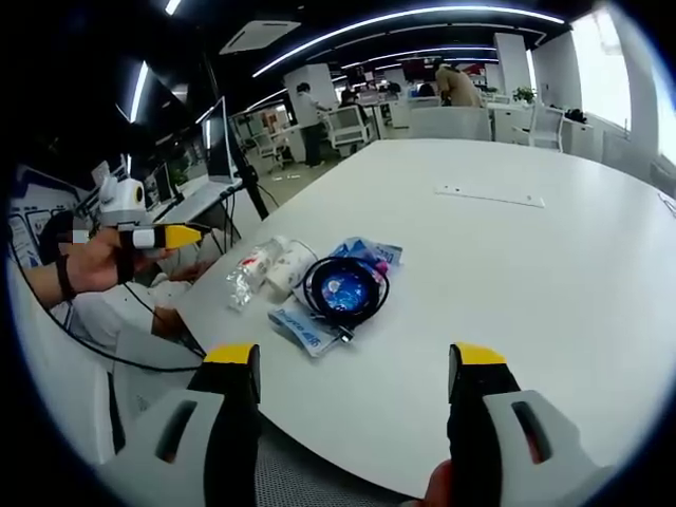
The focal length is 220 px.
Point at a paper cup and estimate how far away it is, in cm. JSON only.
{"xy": [289, 268], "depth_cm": 34.3}
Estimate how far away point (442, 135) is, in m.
1.01
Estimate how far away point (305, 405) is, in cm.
21.4
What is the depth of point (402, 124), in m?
5.03
